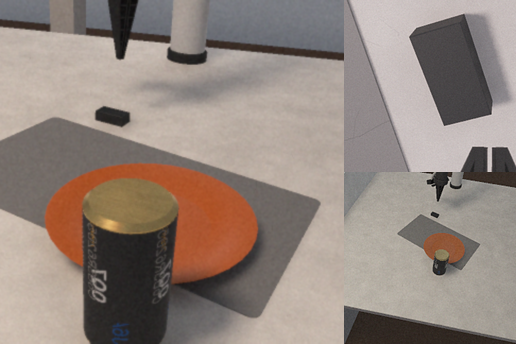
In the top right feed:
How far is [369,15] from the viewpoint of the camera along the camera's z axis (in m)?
0.19

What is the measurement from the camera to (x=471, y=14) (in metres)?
0.18

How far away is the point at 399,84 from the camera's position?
0.20m

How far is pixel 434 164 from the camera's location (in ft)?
0.71

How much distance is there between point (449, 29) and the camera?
0.543 feet

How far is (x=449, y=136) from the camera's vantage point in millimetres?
207

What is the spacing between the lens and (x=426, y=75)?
0.579 ft

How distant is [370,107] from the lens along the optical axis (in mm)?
206
